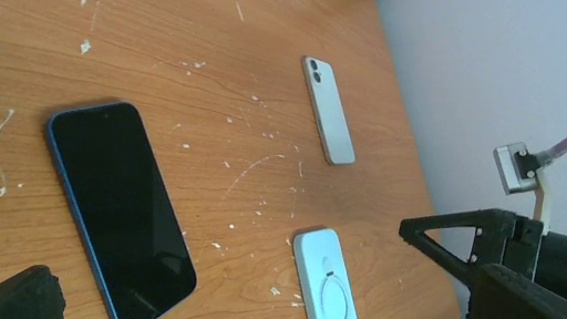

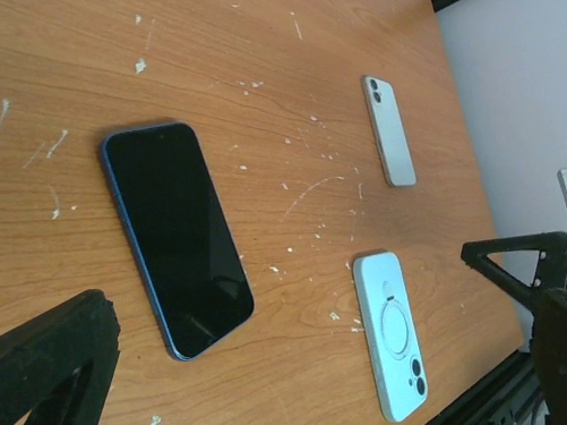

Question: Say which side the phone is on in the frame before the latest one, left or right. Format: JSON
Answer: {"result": "left"}

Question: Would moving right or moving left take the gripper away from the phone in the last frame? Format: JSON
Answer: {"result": "right"}

